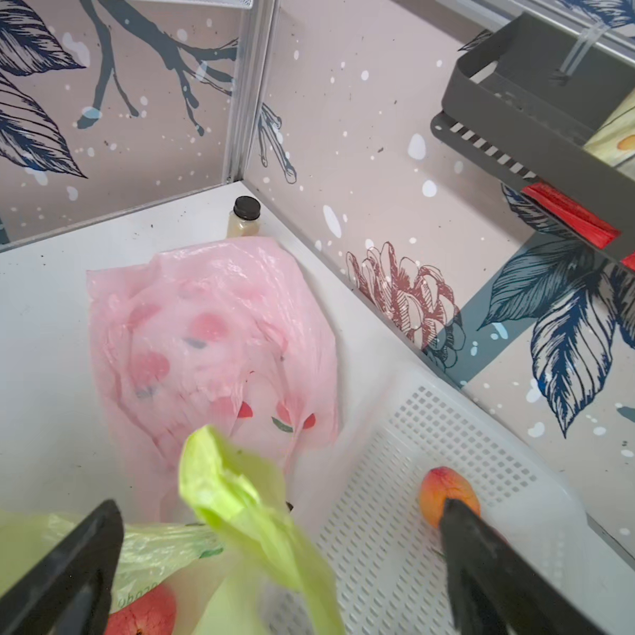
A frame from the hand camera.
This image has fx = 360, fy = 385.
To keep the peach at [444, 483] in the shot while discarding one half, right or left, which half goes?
Left
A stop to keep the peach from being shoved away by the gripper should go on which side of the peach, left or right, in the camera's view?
Right
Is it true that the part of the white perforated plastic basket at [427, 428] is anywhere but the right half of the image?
No
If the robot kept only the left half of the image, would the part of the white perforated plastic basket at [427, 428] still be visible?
No
